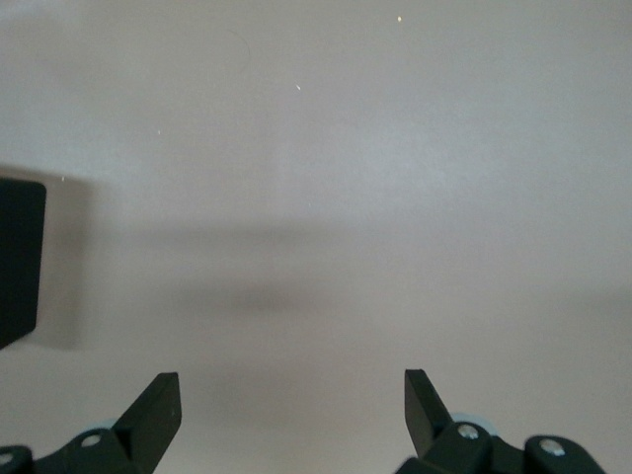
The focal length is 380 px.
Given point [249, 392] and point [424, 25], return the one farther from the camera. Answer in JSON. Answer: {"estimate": "point [249, 392]"}
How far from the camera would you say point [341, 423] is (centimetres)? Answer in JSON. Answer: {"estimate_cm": 54.7}
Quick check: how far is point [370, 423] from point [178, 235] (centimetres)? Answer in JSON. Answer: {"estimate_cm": 38.0}
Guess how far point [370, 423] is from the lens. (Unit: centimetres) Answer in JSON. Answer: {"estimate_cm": 54.3}
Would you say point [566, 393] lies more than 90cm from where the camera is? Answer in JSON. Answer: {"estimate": false}
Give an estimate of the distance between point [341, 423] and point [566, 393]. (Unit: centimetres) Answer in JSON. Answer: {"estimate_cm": 31.3}
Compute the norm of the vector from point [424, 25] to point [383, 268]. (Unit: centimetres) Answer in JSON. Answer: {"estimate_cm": 31.3}
